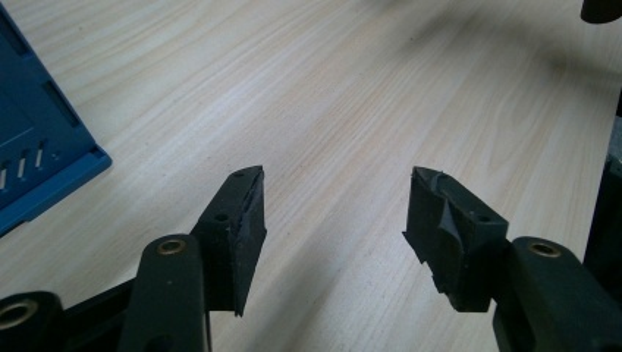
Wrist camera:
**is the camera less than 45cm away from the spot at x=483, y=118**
yes

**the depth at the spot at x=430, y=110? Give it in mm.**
199mm

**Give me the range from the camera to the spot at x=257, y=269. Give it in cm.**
13.4cm

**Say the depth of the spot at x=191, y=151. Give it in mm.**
153mm

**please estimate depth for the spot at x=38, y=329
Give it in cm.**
5.1cm

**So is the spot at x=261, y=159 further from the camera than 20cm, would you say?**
no

